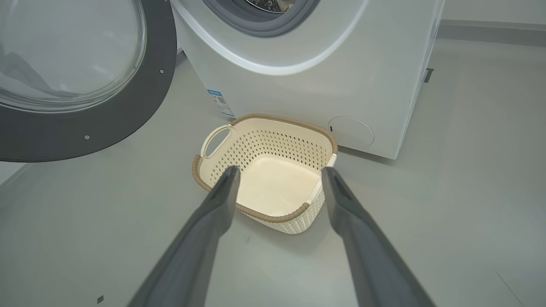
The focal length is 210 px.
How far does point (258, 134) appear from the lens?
0.57 m

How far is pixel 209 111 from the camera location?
860mm

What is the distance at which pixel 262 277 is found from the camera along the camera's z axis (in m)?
0.43

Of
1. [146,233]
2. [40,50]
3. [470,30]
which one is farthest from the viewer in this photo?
[470,30]

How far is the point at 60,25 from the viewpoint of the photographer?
0.34 meters

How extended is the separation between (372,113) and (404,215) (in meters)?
0.23

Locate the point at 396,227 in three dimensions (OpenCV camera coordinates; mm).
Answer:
(260, 123, 433)

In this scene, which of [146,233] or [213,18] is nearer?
[213,18]

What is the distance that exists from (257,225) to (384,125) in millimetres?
359

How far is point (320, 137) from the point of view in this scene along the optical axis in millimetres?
465

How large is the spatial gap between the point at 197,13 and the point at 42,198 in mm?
921

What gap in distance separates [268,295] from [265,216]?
0.523 feet

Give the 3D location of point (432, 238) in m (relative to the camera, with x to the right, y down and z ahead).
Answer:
(0.316, 0.140, 0.403)

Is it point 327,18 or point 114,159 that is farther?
point 114,159

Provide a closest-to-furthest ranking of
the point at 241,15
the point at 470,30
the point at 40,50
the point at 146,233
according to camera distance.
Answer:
the point at 40,50
the point at 241,15
the point at 146,233
the point at 470,30

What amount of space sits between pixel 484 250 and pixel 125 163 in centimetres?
104.9

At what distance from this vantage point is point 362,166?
0.54m

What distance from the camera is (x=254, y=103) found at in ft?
1.98

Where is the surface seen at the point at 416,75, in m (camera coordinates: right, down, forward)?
(0.232, -0.147, 0.329)

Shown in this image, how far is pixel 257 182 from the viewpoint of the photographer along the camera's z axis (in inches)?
22.91

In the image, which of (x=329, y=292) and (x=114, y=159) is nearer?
(x=329, y=292)

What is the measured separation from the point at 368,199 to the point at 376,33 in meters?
0.33

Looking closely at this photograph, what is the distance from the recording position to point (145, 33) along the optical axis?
43.5 centimetres
